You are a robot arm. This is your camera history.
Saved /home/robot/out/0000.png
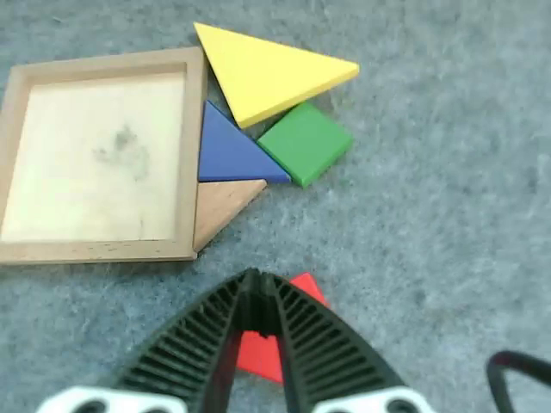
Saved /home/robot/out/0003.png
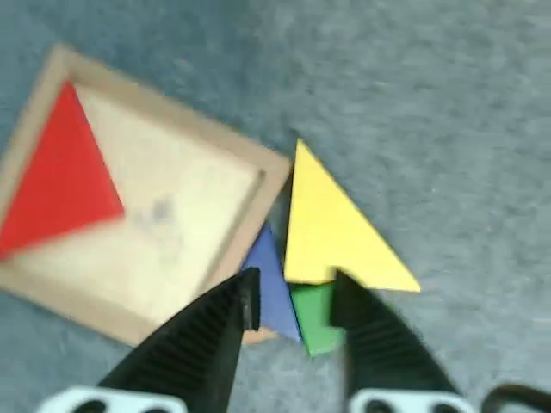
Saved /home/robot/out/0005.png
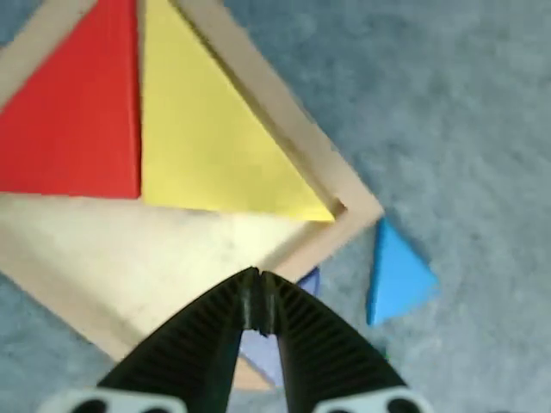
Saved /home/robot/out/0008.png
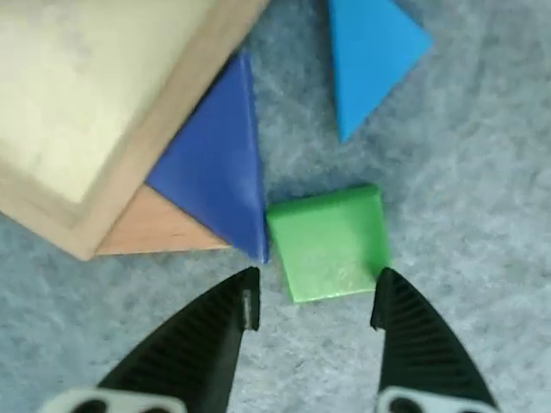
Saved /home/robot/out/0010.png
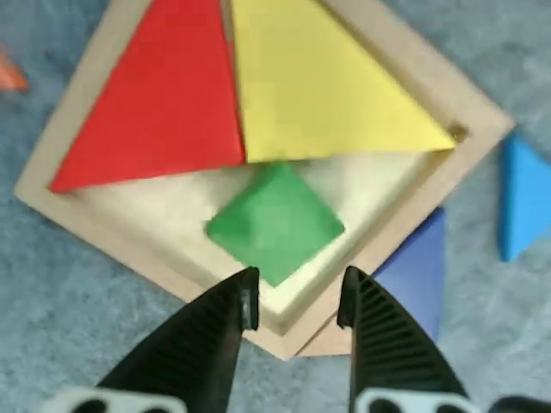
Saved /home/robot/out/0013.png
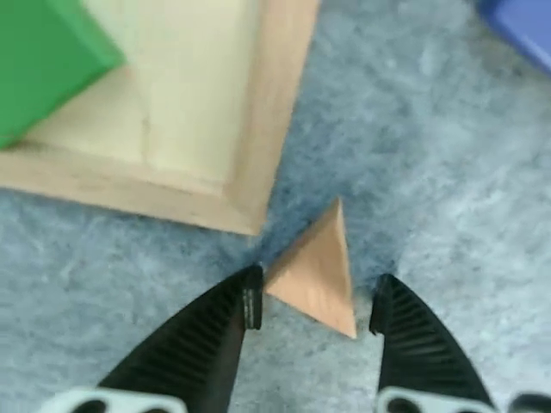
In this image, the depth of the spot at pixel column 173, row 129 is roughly 8.7 cm.
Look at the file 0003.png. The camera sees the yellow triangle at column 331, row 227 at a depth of 18.5 cm.
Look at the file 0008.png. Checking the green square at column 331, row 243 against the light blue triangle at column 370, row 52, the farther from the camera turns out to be the green square.
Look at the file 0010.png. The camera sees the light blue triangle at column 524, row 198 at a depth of 13.4 cm.
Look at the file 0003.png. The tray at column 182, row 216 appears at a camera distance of 19.5 cm.
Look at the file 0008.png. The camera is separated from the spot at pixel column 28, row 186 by 12.5 cm.
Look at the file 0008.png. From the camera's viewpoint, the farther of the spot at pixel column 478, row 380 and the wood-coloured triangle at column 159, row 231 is the wood-coloured triangle at column 159, row 231.
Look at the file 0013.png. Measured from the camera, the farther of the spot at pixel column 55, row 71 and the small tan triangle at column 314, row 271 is the small tan triangle at column 314, row 271.
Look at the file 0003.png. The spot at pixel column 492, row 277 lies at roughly 20.9 cm from the camera.
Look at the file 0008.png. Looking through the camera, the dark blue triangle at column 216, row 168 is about 11.3 cm away.
